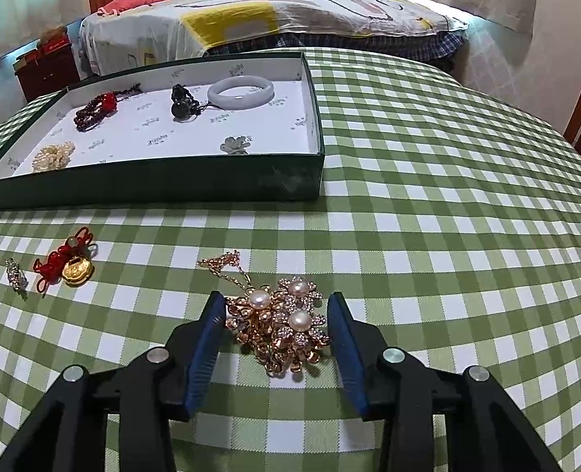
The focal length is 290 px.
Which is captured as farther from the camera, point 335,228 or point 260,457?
point 335,228

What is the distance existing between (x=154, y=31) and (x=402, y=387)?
29.70 inches

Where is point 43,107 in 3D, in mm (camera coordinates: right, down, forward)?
(-309, -161, 242)

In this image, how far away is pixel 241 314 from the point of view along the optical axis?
125mm

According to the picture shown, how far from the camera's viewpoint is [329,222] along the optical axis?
169 millimetres

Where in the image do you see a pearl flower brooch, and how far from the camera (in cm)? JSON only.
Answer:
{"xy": [283, 325], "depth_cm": 11.8}

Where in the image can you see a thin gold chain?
(226, 264)

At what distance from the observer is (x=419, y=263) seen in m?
0.15

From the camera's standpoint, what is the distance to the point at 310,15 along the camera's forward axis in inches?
22.46

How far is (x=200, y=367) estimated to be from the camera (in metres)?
0.07

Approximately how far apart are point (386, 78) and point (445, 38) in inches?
44.75

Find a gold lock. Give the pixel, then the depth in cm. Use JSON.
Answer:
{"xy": [69, 266], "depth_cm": 13.6}

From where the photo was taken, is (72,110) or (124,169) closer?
(124,169)

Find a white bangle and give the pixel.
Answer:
(241,93)

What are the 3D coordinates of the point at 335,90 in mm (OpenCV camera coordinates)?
(51, -160, 293)

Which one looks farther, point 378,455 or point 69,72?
point 69,72

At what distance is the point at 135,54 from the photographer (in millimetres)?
649

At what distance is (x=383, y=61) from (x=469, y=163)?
0.32 metres

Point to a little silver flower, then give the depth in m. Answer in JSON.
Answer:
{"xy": [236, 145], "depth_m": 0.196}

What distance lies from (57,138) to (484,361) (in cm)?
42.7

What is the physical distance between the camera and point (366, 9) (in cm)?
76.6

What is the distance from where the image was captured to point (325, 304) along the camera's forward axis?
0.14 m
